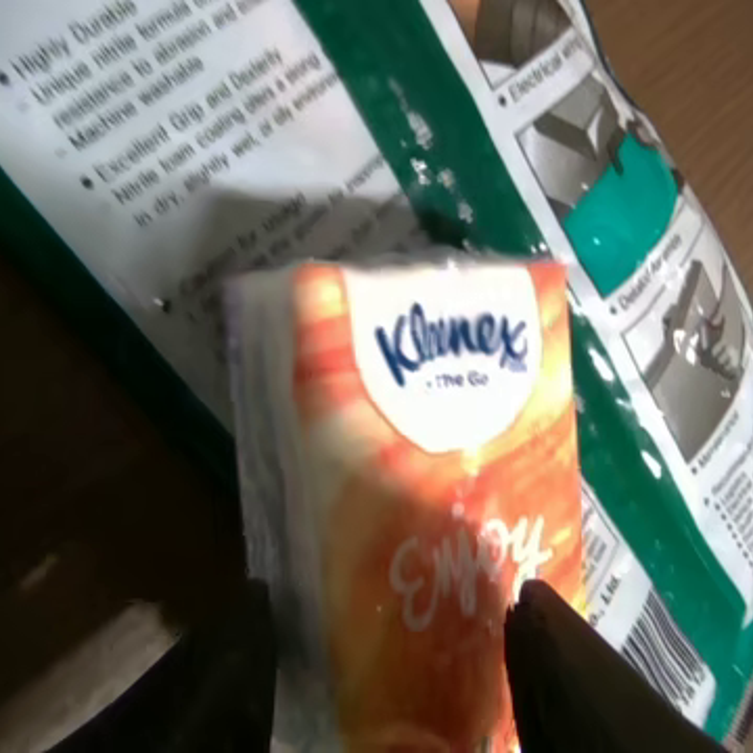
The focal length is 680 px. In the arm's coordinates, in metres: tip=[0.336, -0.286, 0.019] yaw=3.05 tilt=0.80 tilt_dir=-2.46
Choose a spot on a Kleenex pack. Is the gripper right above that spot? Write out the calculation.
Kleenex pack: at (434, 482)
Spot straight below the gripper: (378, 618)
Error right in the picture ≈ -0.001 m
Error up in the picture ≈ 0.020 m
Picture right, in the arm's axes = (cos(yaw), sin(yaw)) = (cos(3.05), sin(3.05)) = (-0.996, 0.091)
Picture up, in the arm's axes = (-sin(yaw), cos(yaw)) = (-0.091, -0.996)
Move = error right × picture right + error up × picture up = -0.001 × (-0.996, 0.091) + 0.020 × (-0.091, -0.996) = (-0.001, -0.020) m
Goal = tip + move = (0.336, -0.286) + (-0.001, -0.020) = (0.335, -0.306) m
Length of the move = √((-0.001)² + (-0.020)²) = 0.02002 m
Lined up (within 0.02 m)? 0.02002 ≥ 0.02, so no
